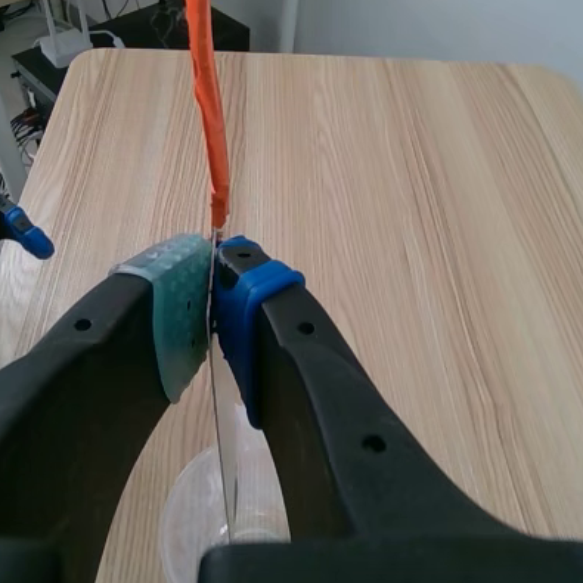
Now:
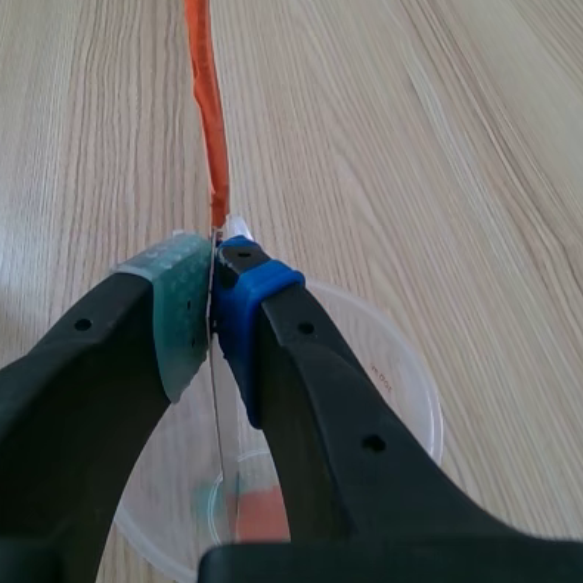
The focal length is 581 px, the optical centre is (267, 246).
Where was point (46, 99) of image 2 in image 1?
[134, 237]
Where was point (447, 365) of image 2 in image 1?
hidden
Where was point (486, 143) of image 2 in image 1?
[453, 312]
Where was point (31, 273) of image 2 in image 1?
hidden
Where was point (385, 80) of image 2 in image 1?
[386, 249]
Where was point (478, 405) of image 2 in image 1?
hidden
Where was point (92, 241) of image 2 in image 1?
hidden
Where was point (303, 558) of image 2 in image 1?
on the gripper
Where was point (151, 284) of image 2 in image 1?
on the gripper
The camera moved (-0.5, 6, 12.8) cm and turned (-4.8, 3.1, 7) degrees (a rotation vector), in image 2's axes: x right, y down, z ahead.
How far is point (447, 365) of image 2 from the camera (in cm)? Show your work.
Same point in image 1: hidden, so can't triangulate
Estimated depth: about 26.6 cm
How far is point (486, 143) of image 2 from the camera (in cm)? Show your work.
Same point in image 1: (453, 312)
Lens distortion: small
With the camera's turn undone = (453, 312) rotated by (4.8, -3.1, -7) degrees = (422, 242)
Disparity in y = 242 - 143 = 99 px
Pixels from centre = 242 - 246 = -4 px
Depth = (focal length * move down - pixels from centre * move ahead) / disparity = (581 * 6 - (-4) * 12.8) / 99 = (3486 - (-51.2)) / 99 = 3537.2 / 99 = 35.7 cm
